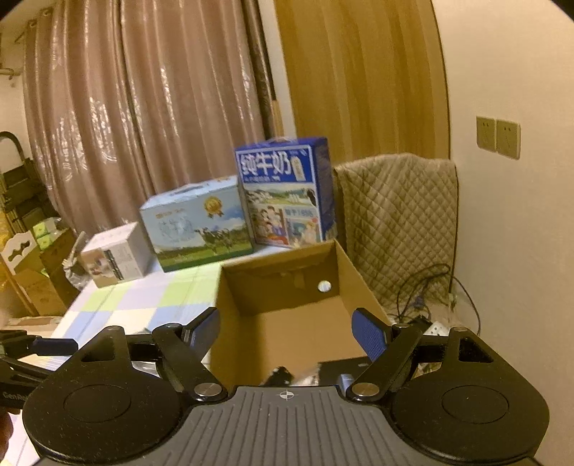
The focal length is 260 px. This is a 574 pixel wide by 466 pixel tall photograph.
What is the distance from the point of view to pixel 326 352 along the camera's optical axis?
419 millimetres

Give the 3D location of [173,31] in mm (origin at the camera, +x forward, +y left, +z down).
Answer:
(1077, 653, -1263)

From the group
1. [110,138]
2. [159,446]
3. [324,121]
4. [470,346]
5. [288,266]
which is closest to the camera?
[159,446]

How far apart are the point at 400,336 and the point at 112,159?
1847 millimetres

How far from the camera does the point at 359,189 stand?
711mm

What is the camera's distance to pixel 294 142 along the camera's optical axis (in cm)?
60.9

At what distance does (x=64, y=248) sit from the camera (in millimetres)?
1110

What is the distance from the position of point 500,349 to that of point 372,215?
585mm

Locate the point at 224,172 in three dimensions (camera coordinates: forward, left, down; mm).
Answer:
(1535, 362, -457)

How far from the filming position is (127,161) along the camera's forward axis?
143.5cm

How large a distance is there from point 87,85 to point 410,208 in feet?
6.30

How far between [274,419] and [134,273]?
0.79 meters

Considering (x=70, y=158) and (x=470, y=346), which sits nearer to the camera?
(x=470, y=346)

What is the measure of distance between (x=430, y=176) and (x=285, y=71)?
0.51m

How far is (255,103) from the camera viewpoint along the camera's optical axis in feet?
4.26

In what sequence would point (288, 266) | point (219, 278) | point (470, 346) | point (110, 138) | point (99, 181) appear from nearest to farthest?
point (470, 346) → point (219, 278) → point (288, 266) → point (110, 138) → point (99, 181)

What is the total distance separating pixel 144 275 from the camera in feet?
2.37

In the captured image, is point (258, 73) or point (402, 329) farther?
point (258, 73)

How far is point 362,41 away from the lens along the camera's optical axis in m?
0.56

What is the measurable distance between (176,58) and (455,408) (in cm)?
173.2

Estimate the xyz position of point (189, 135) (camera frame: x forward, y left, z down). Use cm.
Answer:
(141.2, 56.5, -66.4)

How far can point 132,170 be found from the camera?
146.3 cm

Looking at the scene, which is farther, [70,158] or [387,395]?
[70,158]
